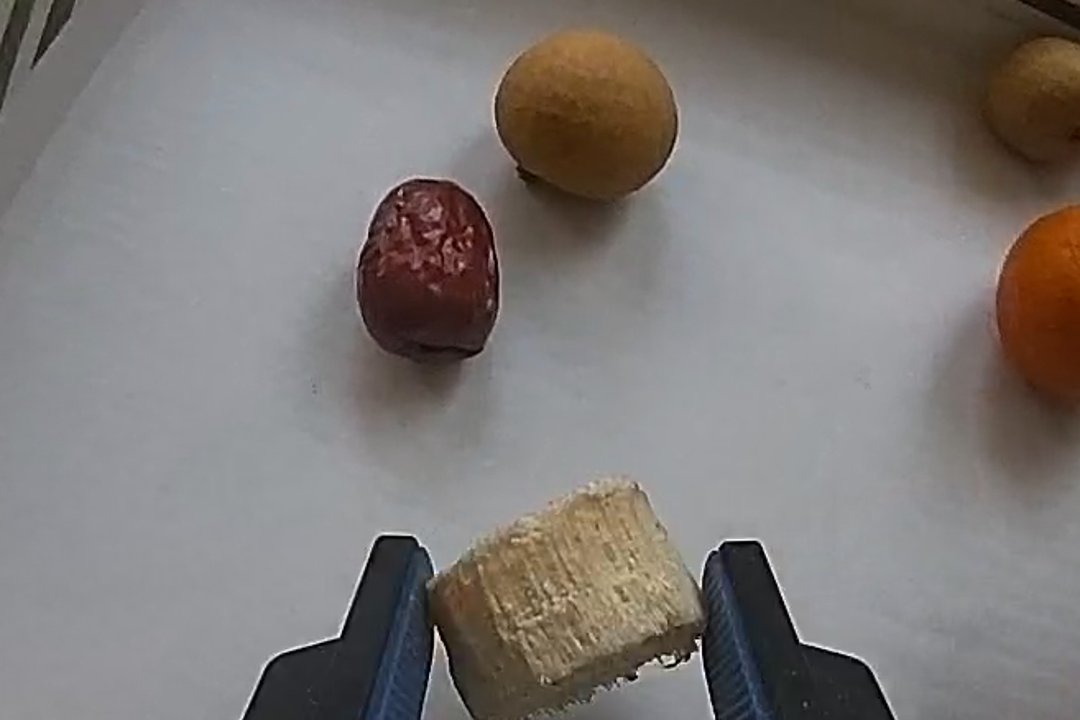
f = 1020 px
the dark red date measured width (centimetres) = 2.0
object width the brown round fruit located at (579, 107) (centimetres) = 2.8
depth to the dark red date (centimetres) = 14.2
